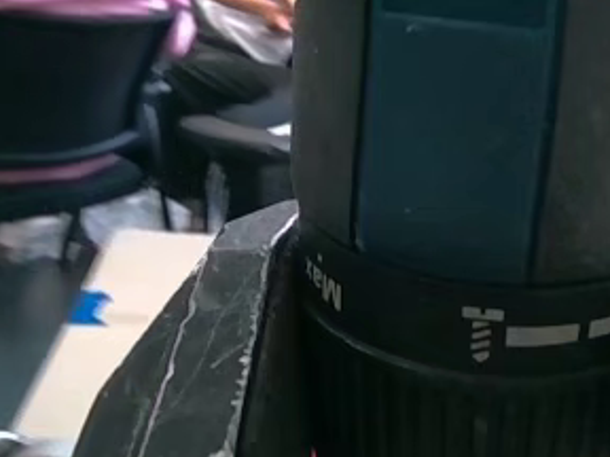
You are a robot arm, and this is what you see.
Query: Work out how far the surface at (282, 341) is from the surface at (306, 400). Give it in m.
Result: 0.012 m
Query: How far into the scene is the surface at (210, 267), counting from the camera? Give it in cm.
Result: 8.0 cm
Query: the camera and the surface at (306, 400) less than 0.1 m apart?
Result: yes
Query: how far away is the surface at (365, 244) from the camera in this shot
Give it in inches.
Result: 2.8 in
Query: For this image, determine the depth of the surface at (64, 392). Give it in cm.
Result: 47.6 cm
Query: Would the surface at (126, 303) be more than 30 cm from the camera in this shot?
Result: yes
